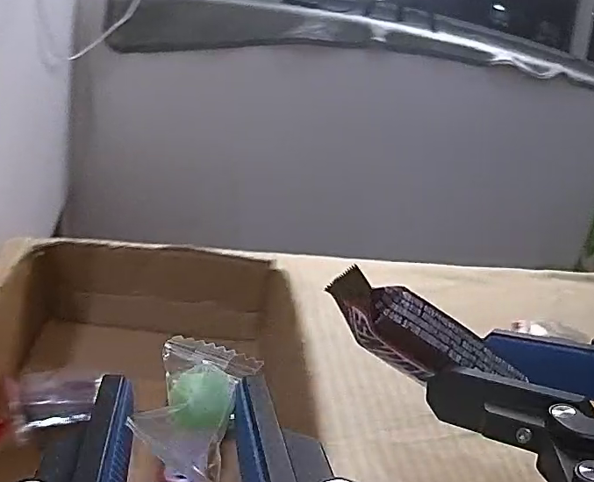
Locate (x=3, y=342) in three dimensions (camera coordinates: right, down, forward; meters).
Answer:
(-0.162, 0.057, 0.265)

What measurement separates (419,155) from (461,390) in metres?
0.833

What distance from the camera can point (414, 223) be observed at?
100.8cm

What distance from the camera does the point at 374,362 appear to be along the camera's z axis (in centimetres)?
37.8

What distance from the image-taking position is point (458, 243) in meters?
1.054

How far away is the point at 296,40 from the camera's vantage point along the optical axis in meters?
0.798

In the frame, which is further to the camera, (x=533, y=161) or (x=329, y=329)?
(x=533, y=161)

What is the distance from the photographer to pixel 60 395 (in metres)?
0.250

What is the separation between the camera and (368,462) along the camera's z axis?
29.4 cm

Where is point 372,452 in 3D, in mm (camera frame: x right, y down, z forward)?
(49, 124, 302)

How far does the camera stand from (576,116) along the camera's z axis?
968mm

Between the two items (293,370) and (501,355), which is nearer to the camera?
(501,355)

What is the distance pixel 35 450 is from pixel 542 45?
1955mm

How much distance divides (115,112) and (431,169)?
1.821ft

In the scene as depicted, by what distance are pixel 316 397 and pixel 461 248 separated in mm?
877

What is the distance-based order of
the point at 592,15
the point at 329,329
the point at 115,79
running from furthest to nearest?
the point at 592,15
the point at 115,79
the point at 329,329

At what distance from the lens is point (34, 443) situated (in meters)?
0.244

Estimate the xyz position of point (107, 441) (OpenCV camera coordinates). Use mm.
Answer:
(-33, 36, 88)

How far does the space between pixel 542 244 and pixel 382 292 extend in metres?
1.085

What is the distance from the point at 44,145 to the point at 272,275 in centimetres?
41.2

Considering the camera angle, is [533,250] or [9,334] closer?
[9,334]

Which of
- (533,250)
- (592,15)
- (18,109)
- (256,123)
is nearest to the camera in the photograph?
(18,109)

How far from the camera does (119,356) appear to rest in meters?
0.323
